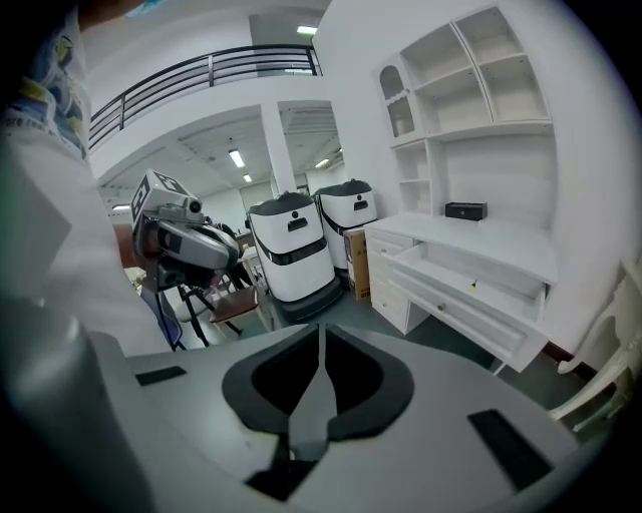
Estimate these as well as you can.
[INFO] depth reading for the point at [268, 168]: 385 centimetres
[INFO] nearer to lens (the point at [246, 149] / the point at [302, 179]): the point at [246, 149]
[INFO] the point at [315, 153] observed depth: 411 centimetres
